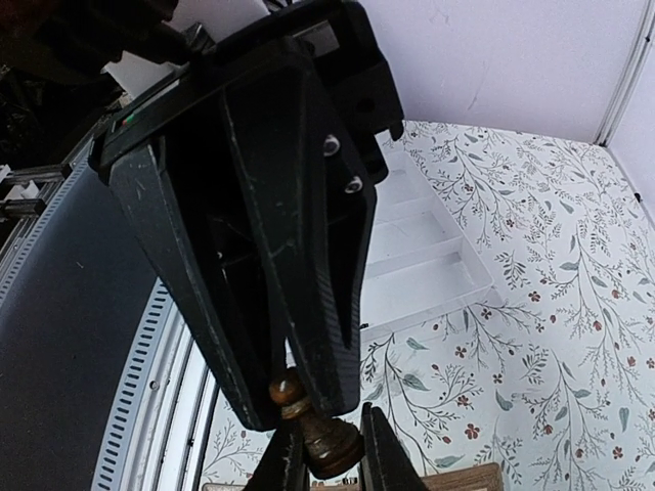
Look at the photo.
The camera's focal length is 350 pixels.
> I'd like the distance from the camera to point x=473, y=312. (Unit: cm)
39 cm
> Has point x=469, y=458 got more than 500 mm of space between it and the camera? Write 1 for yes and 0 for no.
0
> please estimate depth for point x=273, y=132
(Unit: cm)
7 cm
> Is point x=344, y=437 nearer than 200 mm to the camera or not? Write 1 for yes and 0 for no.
1
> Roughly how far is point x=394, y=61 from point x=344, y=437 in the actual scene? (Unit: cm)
70 cm
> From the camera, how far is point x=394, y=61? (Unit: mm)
626 mm
